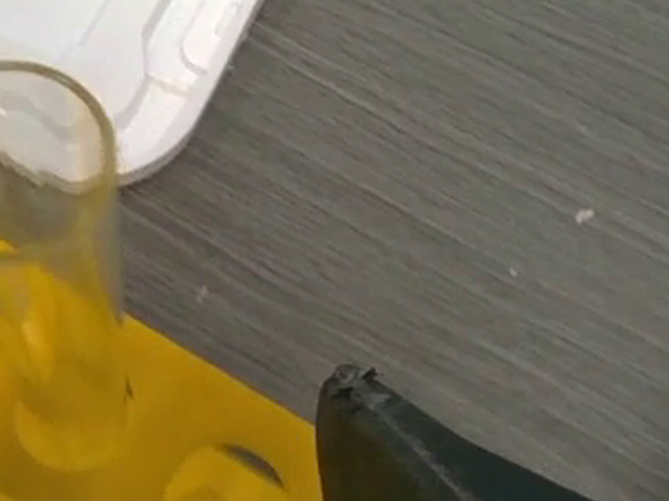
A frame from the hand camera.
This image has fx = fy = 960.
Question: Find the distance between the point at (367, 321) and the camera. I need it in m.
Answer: 0.272 m

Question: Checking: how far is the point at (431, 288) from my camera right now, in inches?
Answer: 11.0 in

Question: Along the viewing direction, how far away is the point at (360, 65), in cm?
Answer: 29.8 cm

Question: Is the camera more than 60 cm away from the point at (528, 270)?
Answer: nope

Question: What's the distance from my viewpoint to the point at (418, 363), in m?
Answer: 0.271 m

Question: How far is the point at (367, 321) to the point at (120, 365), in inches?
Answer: 4.8 in

